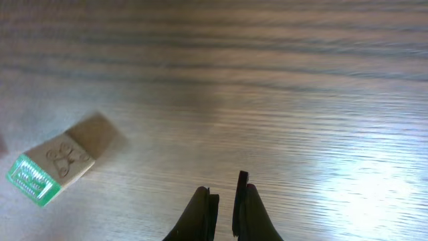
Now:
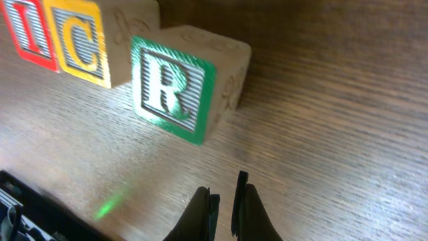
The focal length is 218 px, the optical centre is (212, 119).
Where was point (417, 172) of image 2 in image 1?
[105, 191]
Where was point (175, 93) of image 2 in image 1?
out of view
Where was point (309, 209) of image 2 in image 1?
[89, 223]
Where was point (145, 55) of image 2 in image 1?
out of view
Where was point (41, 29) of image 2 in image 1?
out of view
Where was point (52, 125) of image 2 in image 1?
out of view
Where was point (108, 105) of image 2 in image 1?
out of view
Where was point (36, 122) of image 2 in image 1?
out of view
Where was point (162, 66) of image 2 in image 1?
out of view
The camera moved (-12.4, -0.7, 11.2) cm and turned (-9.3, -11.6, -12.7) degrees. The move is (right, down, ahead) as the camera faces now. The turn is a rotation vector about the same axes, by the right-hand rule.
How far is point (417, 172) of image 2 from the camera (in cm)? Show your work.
Same point in image 1: (105, 191)
Lens distortion: small
With the camera's turn undone = (105, 191) rotated by (9.3, 11.6, 12.7) degrees = (150, 132)
Parallax in x = 150 − 417 = -267 px
Pixels from centre = 150 − 212 = -62 px
Depth = (focal length × move right − pixels from centre × move ahead) / parallax = (218 × (-12.4) − (-62) × 11.2) / (-267) = (-2703.2 − (-694.4)) / (-267) = -2008.8 / (-267) = 7.5 cm
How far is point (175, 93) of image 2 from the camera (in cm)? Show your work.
Same point in image 1: out of view, so can't triangulate
Depth by eye ≈ 6.8 cm
